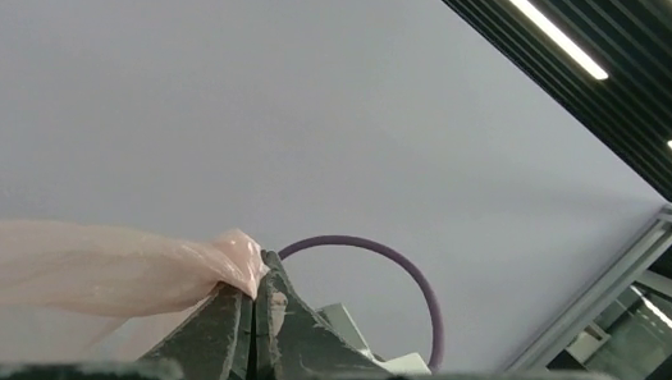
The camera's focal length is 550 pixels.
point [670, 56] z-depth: 258 centimetres.
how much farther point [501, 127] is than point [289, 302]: 73 centimetres.
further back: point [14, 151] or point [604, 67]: Point [604, 67].
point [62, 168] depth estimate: 80 centimetres.
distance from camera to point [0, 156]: 79 centimetres.
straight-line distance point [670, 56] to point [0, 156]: 270 centimetres.
